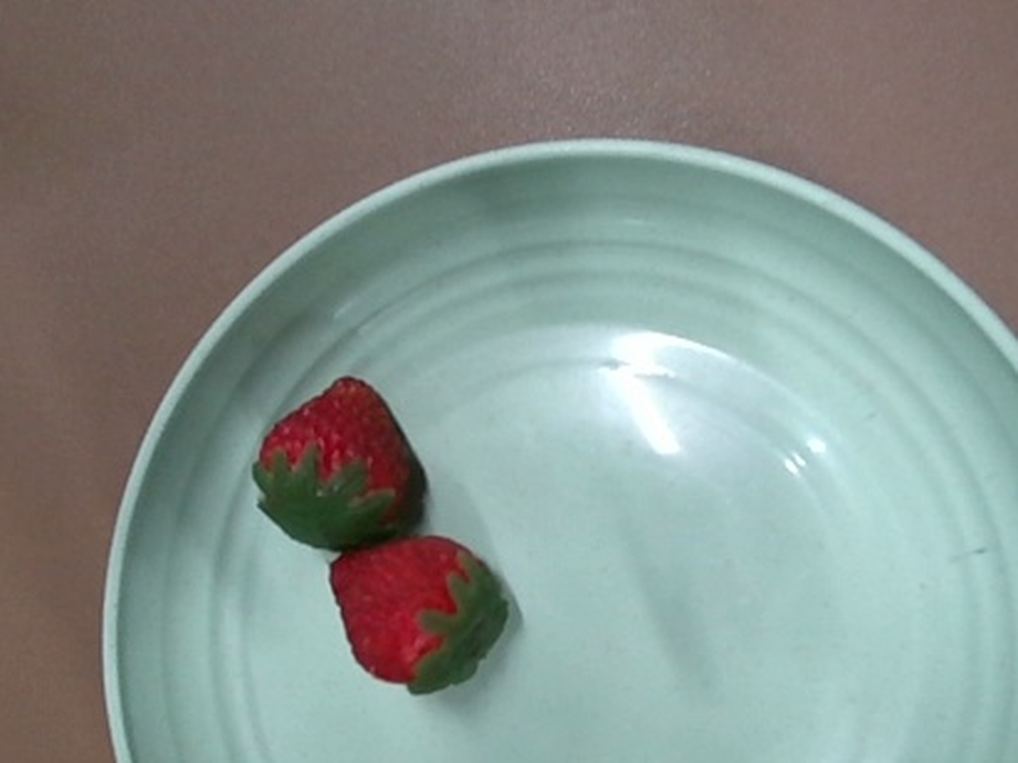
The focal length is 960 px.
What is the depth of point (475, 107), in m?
0.212
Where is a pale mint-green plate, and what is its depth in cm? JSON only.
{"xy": [784, 502], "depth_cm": 19.6}
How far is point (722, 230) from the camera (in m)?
0.187
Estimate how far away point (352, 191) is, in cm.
21.8
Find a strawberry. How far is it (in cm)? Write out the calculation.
Pixel: (421, 606)
Endpoints: (347, 636), (499, 585)
Size in pixels = √((499 - 347)² + (636 - 585)²) = 160 px
Physical size ≈ 3.2 cm
Distance = focal length × physical size / size in pixels = 960 × 3.2 / 160 = 19.2 cm
